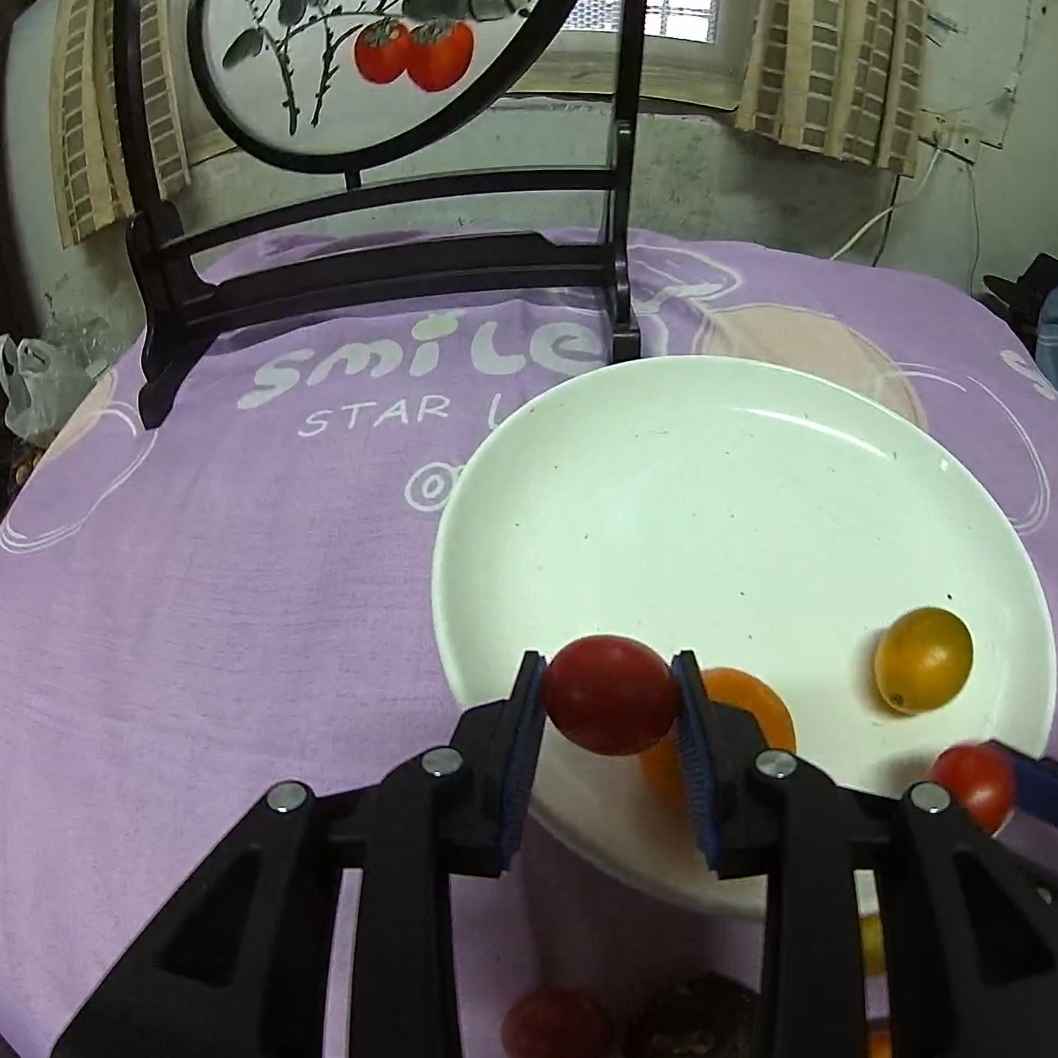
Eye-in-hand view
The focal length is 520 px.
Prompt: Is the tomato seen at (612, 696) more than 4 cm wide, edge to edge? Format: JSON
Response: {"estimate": false}

